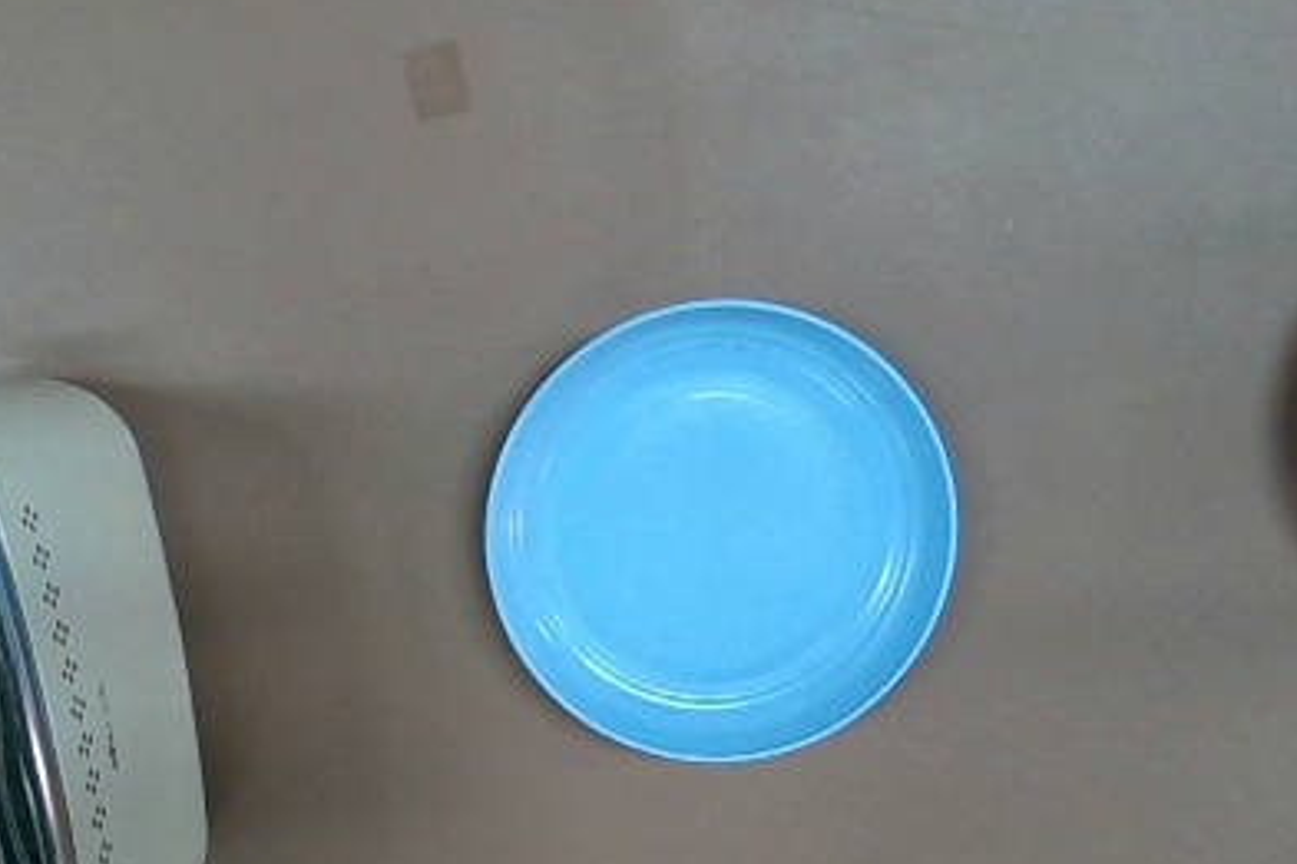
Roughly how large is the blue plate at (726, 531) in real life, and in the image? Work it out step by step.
Actual size ≈ 20.2 cm
Opposite edges: (484, 531), (957, 531)
Size in pixels = 957 - 484 = 473 px
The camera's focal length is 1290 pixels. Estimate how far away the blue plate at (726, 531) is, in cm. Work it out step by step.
Depth = focal length · actual size / size in pixels = 1290 · 20.2 / 473 = 55.1 cm
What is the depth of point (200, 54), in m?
0.54
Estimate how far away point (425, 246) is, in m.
0.55
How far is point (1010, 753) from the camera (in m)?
0.58
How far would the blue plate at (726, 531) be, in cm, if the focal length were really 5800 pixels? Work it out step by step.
Depth = focal length · actual size / size in pixels = 5800 · 20.2 / 473 = 247.7 cm
